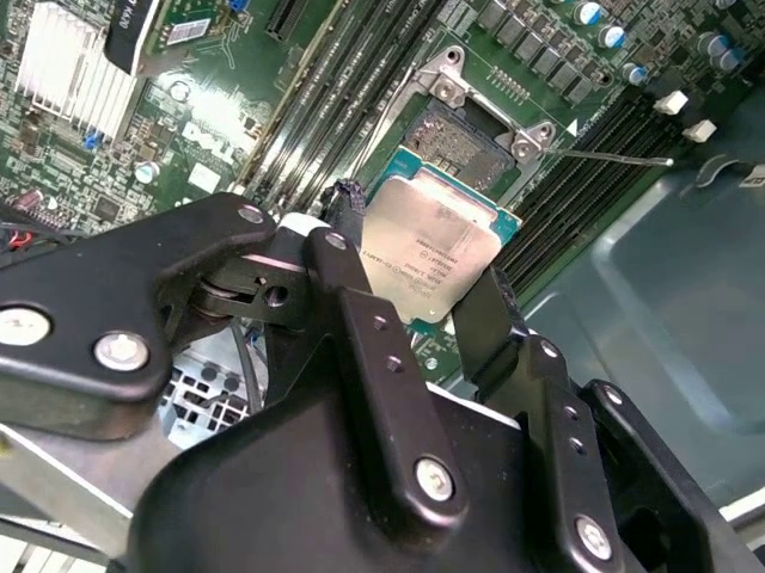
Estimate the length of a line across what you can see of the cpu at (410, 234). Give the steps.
True size ≈ 4.4 cm
Endpoints: (367, 205), (477, 280)
Apparent size = √((477 - 367)² + (280 - 205)²) = 133 px
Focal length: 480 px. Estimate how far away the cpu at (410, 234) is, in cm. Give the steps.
Depth = focal length × true size / apparent size = 480 × 4.4 / 133 = 15.9 cm
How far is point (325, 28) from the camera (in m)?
0.20
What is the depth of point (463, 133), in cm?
22.2
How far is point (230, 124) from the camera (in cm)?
22.4
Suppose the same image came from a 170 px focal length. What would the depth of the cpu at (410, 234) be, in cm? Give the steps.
Depth = focal length × true size / apparent size = 170 × 4.4 / 133 = 5.6 cm
